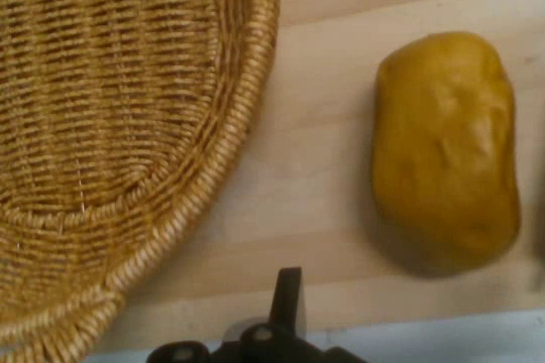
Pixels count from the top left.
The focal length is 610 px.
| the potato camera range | 0.221 m. |
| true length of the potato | 0.093 m. |
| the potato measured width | 0.052 m. |
